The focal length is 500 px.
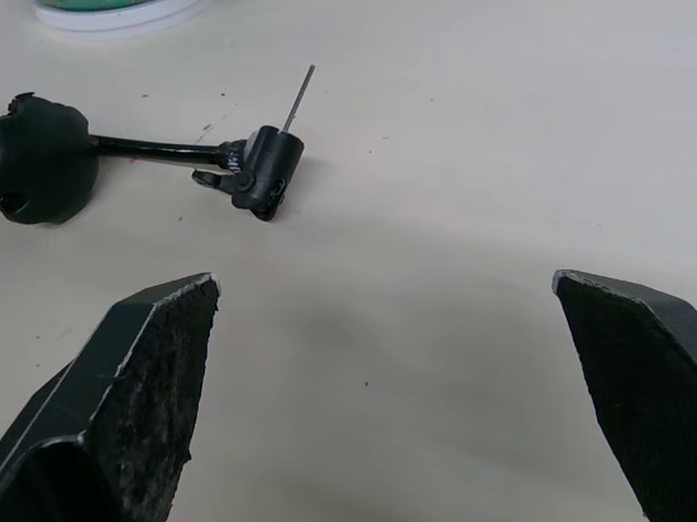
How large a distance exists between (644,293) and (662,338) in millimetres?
11

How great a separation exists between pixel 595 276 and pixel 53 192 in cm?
17.9

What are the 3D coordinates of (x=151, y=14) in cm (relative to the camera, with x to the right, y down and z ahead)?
(-11.4, -14.2, 27.8)

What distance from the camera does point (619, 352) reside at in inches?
3.16

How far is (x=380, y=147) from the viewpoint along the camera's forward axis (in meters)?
0.186

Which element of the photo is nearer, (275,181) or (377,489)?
(377,489)

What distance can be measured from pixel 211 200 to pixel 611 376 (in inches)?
5.63

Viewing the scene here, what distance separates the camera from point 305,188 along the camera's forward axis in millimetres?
178

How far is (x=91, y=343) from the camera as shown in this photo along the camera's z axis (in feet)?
0.216

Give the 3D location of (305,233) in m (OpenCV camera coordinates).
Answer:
(-0.014, -0.009, 0.164)

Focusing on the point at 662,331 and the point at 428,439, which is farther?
the point at 428,439

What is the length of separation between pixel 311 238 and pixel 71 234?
93 mm

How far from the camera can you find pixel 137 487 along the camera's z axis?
0.064m

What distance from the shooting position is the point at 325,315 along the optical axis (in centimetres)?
13.8

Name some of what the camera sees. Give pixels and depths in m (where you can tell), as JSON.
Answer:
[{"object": "black fitting", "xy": [267, 168], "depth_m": 0.167}, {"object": "white ring", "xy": [123, 14]}, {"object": "needle", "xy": [299, 99]}]

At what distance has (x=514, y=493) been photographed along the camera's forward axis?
0.089 metres

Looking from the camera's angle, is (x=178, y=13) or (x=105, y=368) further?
(x=178, y=13)

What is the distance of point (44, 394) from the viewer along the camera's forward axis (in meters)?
0.059
